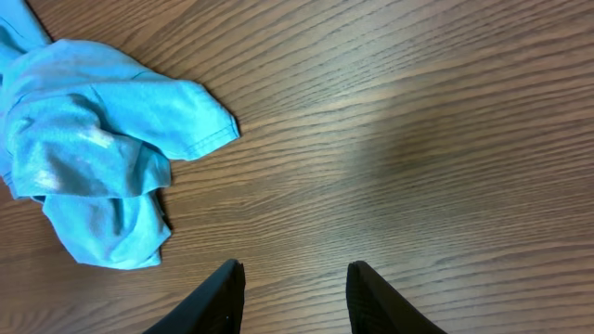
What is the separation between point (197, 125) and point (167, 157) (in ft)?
0.19

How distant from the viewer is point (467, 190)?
0.810 feet

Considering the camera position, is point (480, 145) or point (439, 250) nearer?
point (480, 145)

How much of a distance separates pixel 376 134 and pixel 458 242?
4.64 inches

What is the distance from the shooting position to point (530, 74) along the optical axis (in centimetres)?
21.6

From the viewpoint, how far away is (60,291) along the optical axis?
42.4 centimetres

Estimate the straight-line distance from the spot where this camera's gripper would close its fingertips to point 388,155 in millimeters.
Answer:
186

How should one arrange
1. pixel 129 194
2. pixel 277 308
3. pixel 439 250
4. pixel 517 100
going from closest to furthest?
1. pixel 517 100
2. pixel 439 250
3. pixel 129 194
4. pixel 277 308

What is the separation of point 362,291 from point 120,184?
282 millimetres

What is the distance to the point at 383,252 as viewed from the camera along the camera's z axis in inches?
11.03

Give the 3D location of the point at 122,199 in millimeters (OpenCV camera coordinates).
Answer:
(-184, 35, 319)

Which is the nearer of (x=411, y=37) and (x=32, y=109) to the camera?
(x=411, y=37)

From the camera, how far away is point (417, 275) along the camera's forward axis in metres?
0.28

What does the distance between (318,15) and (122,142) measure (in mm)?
213

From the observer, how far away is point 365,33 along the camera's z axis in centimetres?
23.8

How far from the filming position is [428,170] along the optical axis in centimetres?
25.1

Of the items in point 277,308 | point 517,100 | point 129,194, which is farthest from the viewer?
point 277,308

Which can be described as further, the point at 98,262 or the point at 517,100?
the point at 98,262

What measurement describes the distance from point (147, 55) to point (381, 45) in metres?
0.22

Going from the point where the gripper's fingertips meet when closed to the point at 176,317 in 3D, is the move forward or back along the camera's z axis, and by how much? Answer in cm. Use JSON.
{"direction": "back", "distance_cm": 3.6}

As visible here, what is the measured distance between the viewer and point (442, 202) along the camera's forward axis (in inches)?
10.03

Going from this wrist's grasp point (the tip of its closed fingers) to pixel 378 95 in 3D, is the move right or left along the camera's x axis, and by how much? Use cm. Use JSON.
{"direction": "right", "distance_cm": 6.9}

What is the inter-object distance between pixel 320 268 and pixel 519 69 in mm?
237

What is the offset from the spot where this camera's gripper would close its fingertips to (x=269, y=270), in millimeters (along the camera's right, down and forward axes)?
(-26, 76, 224)

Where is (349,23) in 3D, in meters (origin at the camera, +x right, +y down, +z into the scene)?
(0.044, -0.114, 0.239)

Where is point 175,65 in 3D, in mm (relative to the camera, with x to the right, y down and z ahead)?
(-114, -97, 289)

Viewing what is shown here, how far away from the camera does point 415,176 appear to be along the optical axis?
25.5 centimetres
